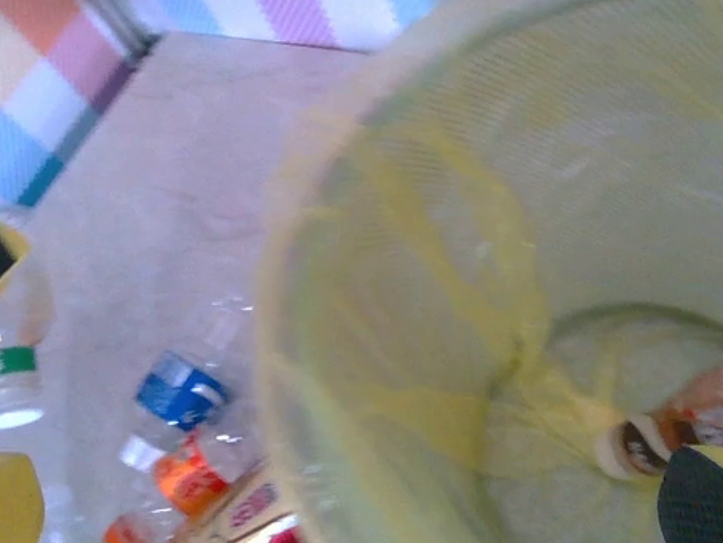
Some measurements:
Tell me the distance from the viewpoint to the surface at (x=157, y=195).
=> 0.687 m
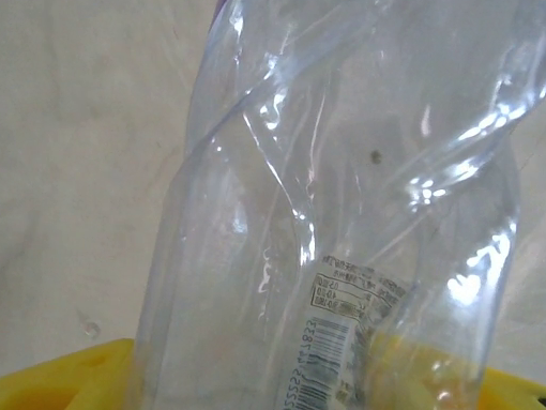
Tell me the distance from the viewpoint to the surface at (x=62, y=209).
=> 0.138 m
